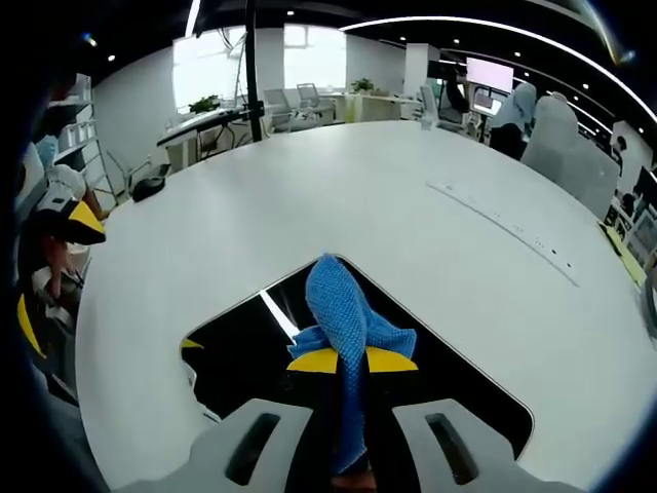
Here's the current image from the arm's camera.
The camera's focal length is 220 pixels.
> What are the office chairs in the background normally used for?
Office chairs are normally used for sitting on while working at a desk.
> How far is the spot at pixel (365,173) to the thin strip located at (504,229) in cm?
About 23.2 cm.
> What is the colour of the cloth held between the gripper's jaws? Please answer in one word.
Blue
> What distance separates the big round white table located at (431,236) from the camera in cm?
About 22.0 cm.
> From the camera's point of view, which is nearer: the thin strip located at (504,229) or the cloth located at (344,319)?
The cloth.
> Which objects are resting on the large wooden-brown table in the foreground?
The large table in the foreground is white rather than wooden-brown, and a flat black panel is among the objects resting on it.
